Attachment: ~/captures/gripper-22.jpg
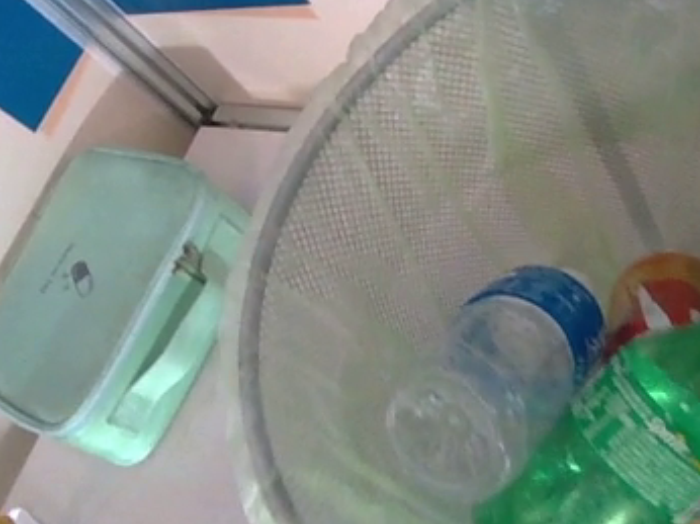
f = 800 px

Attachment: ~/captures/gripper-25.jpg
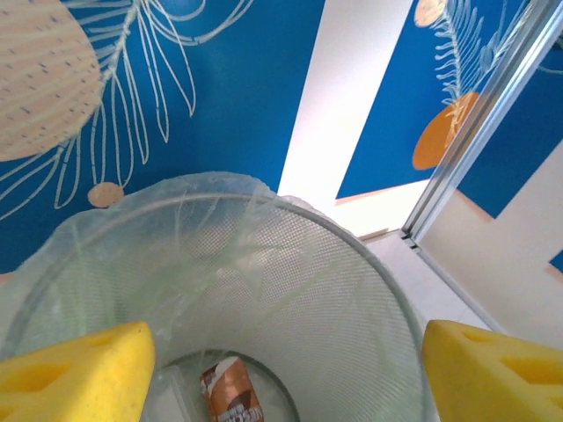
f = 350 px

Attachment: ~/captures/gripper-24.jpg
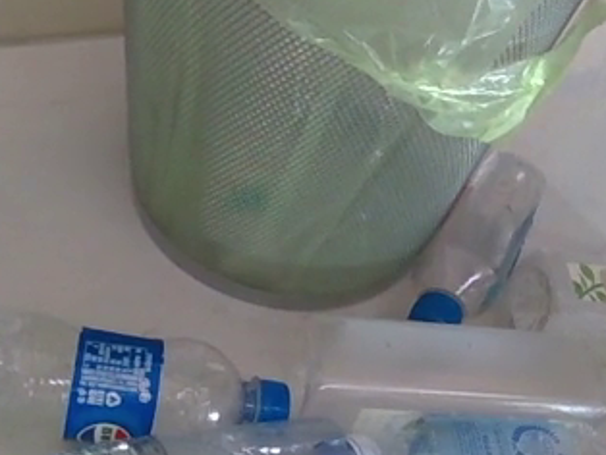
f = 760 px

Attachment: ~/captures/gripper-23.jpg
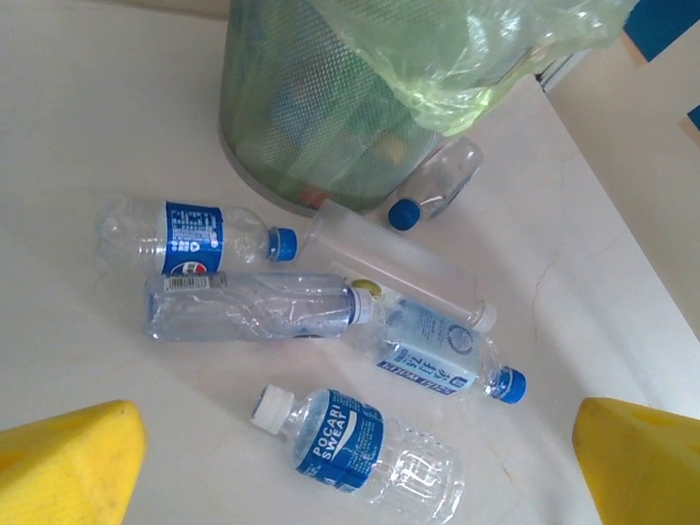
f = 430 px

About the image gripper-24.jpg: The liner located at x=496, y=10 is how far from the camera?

about 0.283 meters

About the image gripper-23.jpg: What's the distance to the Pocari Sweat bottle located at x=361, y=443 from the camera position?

about 0.296 meters

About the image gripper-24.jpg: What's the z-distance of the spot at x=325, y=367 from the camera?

about 0.400 meters

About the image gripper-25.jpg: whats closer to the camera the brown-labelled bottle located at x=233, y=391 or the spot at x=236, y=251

the spot at x=236, y=251

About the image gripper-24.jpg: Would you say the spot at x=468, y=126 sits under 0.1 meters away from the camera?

nope

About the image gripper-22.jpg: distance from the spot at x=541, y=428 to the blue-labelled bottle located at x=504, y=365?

about 0.029 meters

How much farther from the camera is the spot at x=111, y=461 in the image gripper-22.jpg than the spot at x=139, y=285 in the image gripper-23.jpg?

0.329 meters

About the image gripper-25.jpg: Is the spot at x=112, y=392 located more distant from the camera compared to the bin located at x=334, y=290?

nope

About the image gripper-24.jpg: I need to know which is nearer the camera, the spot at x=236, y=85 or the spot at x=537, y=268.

the spot at x=236, y=85

